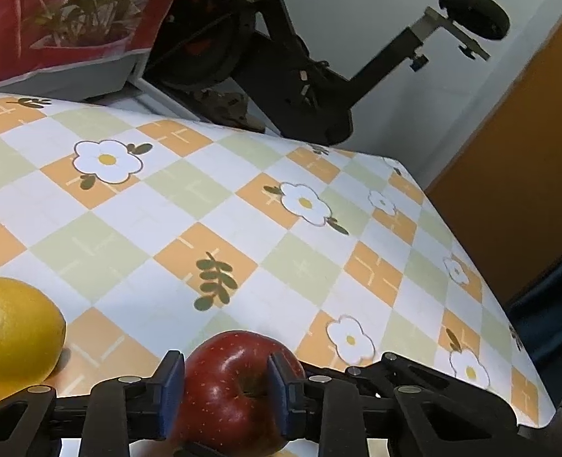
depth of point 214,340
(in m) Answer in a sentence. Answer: In this image, the depth of point 214,340 is roughly 0.169 m.
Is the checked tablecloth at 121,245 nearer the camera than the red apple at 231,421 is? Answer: no
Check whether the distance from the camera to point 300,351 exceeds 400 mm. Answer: no
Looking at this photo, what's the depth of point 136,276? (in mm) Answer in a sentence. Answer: The estimated depth of point 136,276 from the camera is 239 mm.
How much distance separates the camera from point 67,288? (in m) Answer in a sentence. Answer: Point 67,288 appears at a camera distance of 0.209 m.
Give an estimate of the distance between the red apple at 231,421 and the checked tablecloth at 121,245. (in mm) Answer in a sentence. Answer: The 3D distance between the red apple at 231,421 and the checked tablecloth at 121,245 comes to 150 mm.
